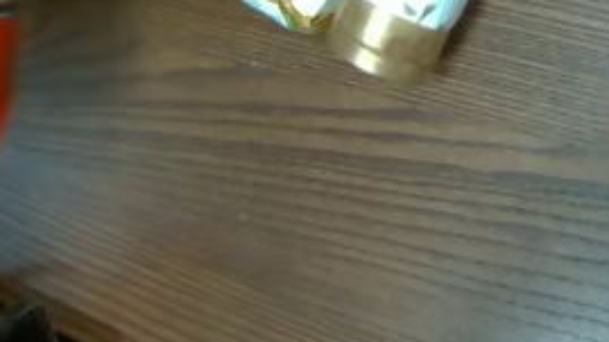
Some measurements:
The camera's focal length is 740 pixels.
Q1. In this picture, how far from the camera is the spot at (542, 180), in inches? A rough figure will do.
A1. About 12 inches.

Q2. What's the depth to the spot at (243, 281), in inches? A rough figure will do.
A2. About 17 inches.

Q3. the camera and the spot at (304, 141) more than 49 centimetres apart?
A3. No.

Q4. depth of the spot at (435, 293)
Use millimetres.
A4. About 355 millimetres.

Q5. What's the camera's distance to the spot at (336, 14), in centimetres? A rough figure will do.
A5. About 32 centimetres.

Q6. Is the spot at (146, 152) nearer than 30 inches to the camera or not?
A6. Yes.

